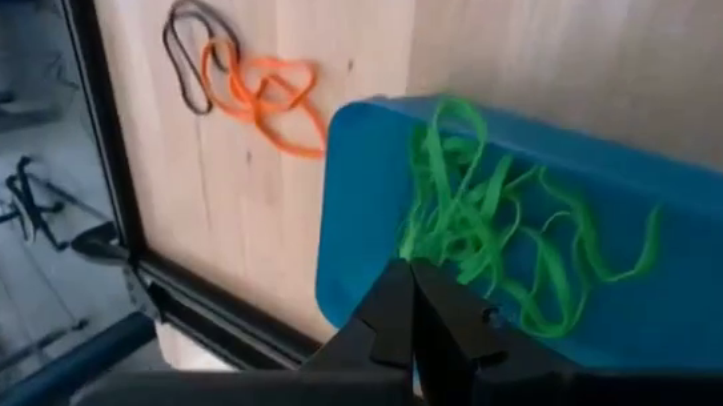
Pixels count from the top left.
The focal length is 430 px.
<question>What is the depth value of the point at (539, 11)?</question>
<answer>0.184 meters</answer>
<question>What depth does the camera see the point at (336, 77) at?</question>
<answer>0.255 meters</answer>
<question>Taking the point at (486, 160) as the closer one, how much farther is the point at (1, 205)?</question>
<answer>3.063 meters</answer>
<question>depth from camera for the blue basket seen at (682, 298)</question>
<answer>0.192 meters</answer>
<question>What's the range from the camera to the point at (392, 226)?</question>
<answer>0.266 meters</answer>
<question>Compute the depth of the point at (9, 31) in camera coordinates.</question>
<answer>2.474 meters</answer>
